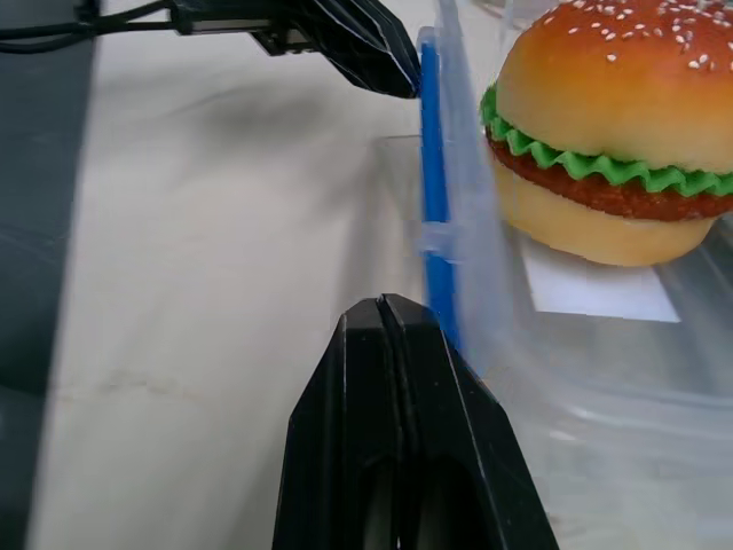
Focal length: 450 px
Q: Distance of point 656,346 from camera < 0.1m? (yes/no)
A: no
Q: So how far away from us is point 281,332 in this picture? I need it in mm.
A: 190
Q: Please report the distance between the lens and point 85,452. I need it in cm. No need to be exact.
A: 16
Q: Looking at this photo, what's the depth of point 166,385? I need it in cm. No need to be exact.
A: 17
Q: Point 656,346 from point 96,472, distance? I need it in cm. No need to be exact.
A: 21
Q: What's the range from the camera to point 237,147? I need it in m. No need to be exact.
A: 0.28
